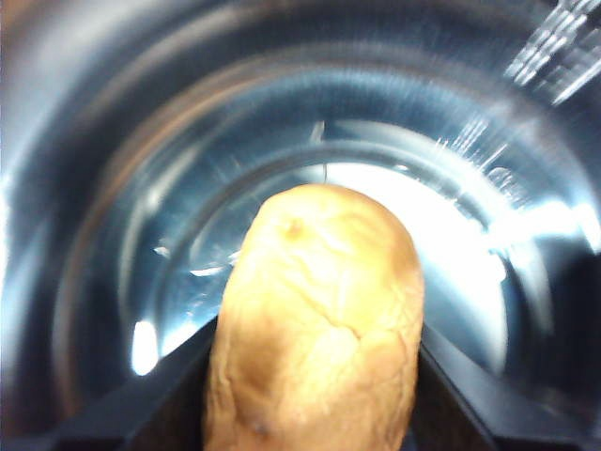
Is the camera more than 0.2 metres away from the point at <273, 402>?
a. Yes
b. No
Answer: b
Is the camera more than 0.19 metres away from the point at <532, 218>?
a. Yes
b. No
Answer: b
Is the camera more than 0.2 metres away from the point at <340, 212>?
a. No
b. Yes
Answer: a
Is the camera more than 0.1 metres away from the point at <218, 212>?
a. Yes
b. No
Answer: a
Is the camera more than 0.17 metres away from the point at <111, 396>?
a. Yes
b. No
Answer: b
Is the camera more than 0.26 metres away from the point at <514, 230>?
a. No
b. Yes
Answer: a
